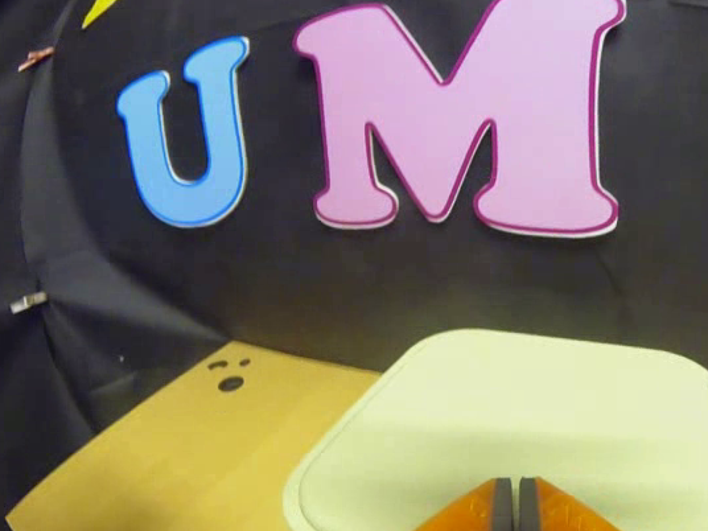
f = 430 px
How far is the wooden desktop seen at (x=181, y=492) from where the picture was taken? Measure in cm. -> Roughly 48.6 cm.
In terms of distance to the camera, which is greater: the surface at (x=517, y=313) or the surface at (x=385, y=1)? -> The surface at (x=517, y=313).
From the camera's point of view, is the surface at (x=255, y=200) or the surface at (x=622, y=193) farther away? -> The surface at (x=255, y=200).
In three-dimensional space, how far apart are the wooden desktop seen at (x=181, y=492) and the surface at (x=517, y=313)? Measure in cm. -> Roughly 53.9 cm.
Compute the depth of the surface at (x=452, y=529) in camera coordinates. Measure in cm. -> Roughly 10.0 cm.
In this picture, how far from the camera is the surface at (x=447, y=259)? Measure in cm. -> Roughly 46.2 cm.
